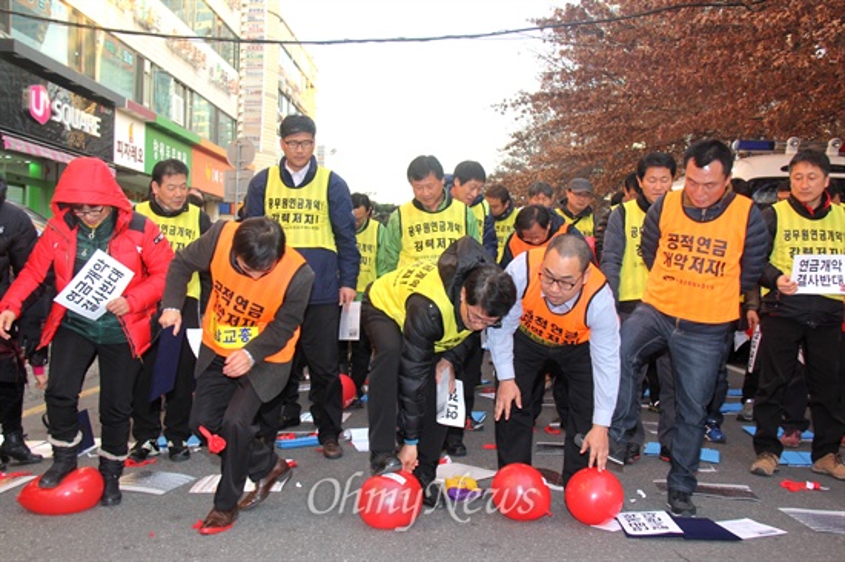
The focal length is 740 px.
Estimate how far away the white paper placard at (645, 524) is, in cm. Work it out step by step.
Edges: (619, 524), (676, 523)
True span ≈ 30.0 cm
Span in the image = √((676 − 619)² + (524 − 523)²) = 57 px
Depth = focal length × true span / span in the image = 740 × 30.0 / 57 = 389.5 cm
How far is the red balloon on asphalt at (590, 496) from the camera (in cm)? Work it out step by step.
Edges: (564, 496), (624, 496)
True span ≈ 30.5 cm
Span in the image = 624 − 564 = 60 px
Depth = focal length × true span / span in the image = 740 × 30.5 / 60 = 376.2 cm
